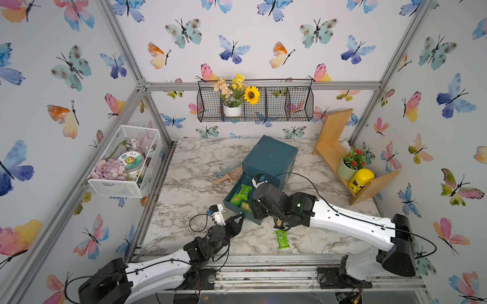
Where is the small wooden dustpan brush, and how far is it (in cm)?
(234, 172), 107.9 cm
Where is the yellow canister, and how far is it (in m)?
(360, 178), 0.854 m
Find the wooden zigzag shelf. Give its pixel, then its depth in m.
(330, 151), 1.080 m
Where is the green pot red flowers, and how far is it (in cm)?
(351, 162), 87.9 cm
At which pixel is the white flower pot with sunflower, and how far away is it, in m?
(233, 95), 0.881 m
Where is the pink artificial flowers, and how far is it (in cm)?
(110, 169), 60.6 cm
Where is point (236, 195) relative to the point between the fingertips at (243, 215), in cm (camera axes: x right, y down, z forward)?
-3.4, -7.4, 6.7
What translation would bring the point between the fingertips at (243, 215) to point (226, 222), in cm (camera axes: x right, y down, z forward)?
-5.8, -0.1, -9.3
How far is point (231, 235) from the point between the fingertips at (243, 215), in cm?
11.3
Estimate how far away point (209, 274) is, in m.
0.76
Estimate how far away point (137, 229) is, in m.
0.93
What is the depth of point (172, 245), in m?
0.84
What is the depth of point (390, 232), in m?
0.42
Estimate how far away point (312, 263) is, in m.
0.81
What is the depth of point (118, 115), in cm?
79.5
